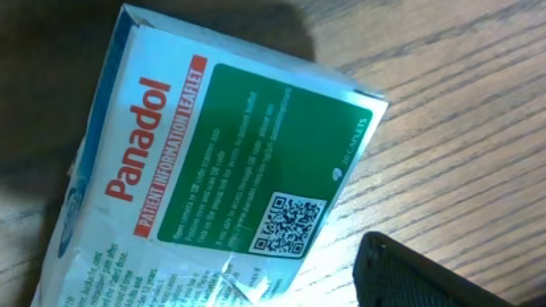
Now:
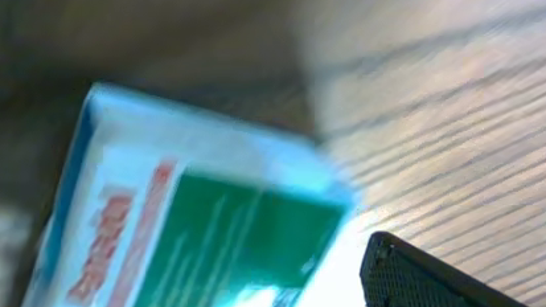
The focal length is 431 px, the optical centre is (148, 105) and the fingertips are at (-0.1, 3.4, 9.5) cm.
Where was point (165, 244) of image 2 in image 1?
[201, 136]
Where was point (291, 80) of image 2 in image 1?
[310, 6]
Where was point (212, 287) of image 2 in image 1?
[244, 189]
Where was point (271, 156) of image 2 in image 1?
[297, 65]
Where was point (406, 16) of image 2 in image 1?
out of view
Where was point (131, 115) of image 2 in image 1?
[163, 23]
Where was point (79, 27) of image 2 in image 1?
out of view
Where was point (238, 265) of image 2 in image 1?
[272, 162]
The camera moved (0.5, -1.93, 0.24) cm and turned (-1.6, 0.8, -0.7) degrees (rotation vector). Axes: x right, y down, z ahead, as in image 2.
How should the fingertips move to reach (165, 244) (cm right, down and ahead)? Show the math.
In image 1: (201, 136)
Lens distortion: small
Without the rotation = (201, 136) rotated by (1.6, -0.8, 0.7) degrees = (195, 124)
Disparity in y = 124 - 244 = -120 px
Pixels from centre = 124 - 105 = 19 px
Depth = (focal length * move down - pixels from centre * move ahead) / disparity = (431 * (-1.93) - 19 * 0.24) / (-120) = (-831.83 - 4.56) / (-120) = -836.39 / (-120) = 7.0 cm
Right of the camera = (x - centre x) * depth / focal length = (165 - 148) * 7.0 / 431 = 0.3 cm
Down from the camera = (y - centre y) * depth / focal length = (244 - 105) * 7.0 / 431 = 2.3 cm
Offset = (right, down, depth) - fingertips = (0.3, 2.3, 7.0) - (-0.1, 3.4, 9.5) = (0.4, -1.1, -2.5) cm
Between the fingers? no
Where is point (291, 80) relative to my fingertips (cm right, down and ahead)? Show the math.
In image 1: (310, 6)
Lens distortion: small
Without the rotation = (310, 6) rotated by (1.6, -0.8, 0.7) degrees = (306, -4)
Disparity in y = -4 - 80 = -84 px
Pixels from centre = -4 - 105 = -109 px
Depth = (focal length * move down - pixels from centre * move ahead) / disparity = (431 * (-1.93) - (-109) * 0.24) / (-84) = (-831.83 - (-26.16)) / (-84) = -805.67 / (-84) = 9.6 cm
Right of the camera = (x - centre x) * depth / focal length = (291 - 148) * 9.6 / 431 = 3.2 cm
Down from the camera = (y - centre y) * depth / focal length = (80 - 105) * 9.6 / 431 = -0.6 cm
Offset = (right, down, depth) - fingertips = (3.2, -0.6, 9.6) - (-0.1, 3.4, 9.5) = (3.3, -4.0, 0.1) cm
Between the fingers? no
